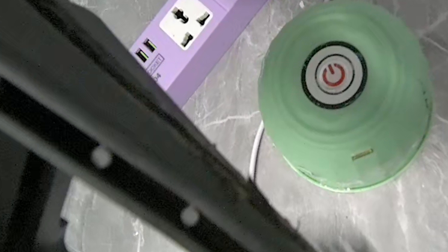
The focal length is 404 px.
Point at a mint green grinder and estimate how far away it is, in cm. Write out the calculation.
Pixel: (345, 95)
Edge pixels: (333, 1), (357, 191)
Apparent span = sqrt((357 - 333)**2 + (191 - 1)**2) = 192 px
Real span ~ 8.2 cm
Distance = focal length * real span / apparent span = 404 * 8.2 / 192 = 17.3 cm
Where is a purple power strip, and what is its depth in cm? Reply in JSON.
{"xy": [211, 6], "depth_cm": 30.3}
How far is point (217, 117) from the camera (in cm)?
31.8
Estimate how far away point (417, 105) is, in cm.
18.0
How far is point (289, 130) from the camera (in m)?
0.182
